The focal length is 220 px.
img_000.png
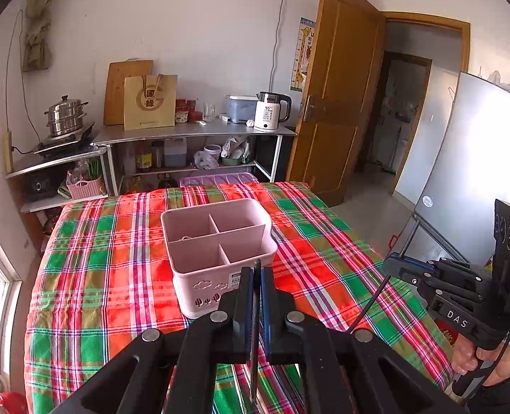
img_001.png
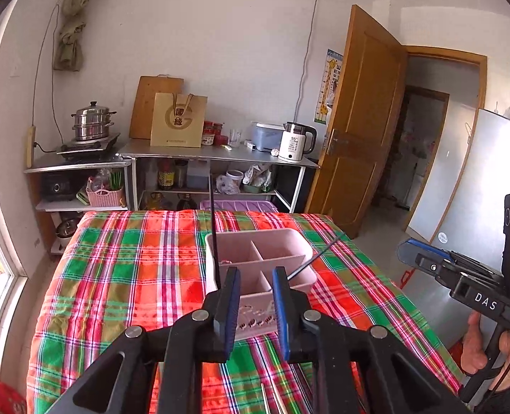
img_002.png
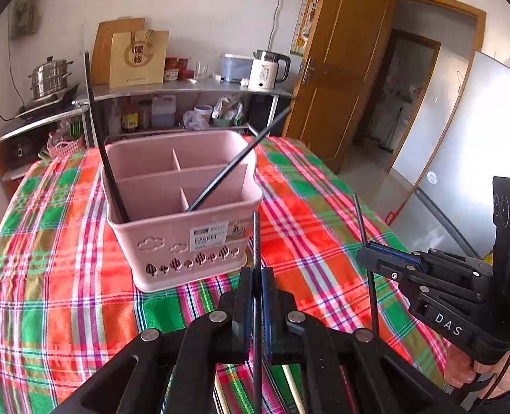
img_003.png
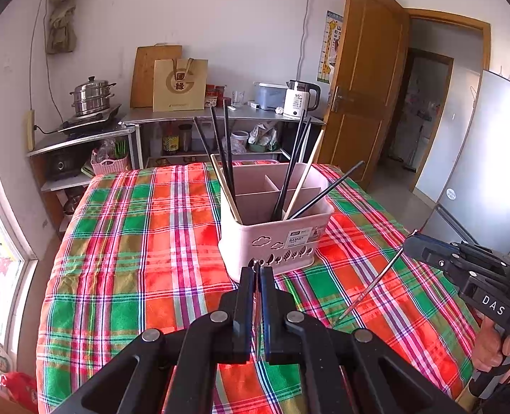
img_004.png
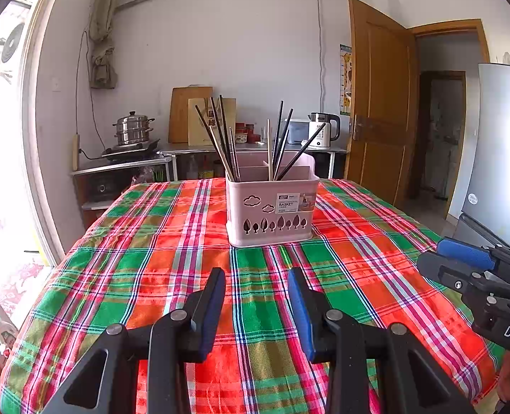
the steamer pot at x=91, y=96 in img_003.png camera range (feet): 3
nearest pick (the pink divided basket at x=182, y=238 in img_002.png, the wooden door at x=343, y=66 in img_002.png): pink divided basket
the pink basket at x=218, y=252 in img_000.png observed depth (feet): 1
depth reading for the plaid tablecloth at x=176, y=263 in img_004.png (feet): 1
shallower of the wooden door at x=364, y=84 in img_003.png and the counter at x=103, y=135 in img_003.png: counter
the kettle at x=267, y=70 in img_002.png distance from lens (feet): 3
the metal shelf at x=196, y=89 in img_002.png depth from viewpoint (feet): 3
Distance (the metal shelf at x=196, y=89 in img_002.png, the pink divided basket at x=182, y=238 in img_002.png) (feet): 3
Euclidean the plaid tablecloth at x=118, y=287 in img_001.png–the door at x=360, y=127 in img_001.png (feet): 5
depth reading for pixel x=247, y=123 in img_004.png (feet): 5
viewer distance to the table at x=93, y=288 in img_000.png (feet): 1
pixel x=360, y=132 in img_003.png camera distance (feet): 5
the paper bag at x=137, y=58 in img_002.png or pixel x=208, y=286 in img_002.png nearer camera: pixel x=208, y=286 in img_002.png
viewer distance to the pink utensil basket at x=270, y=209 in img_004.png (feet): 1
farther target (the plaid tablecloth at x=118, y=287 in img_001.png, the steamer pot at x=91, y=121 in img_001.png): steamer pot
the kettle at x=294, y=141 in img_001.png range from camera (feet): 4
